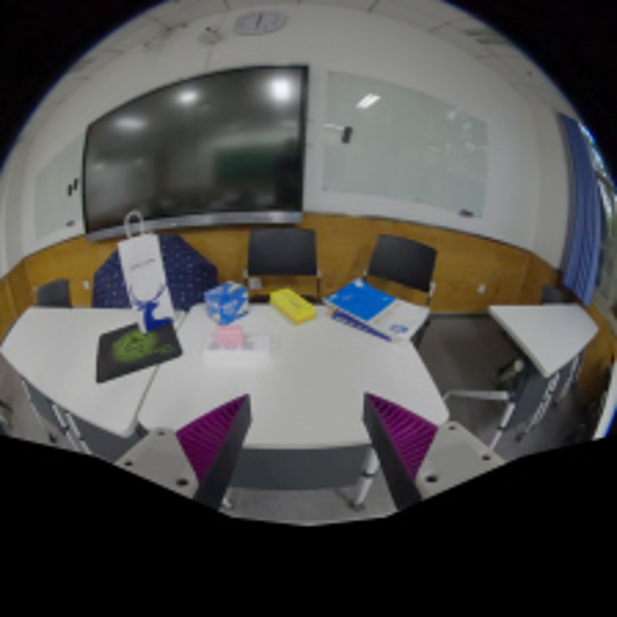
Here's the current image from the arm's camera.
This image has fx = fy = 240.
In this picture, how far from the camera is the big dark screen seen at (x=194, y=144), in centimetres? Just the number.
115.6
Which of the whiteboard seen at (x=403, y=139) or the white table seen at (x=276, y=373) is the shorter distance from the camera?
white table
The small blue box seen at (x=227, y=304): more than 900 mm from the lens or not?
No.
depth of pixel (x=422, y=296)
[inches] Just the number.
80.8
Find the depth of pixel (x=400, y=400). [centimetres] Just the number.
49.3
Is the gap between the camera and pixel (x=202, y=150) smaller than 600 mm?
No.
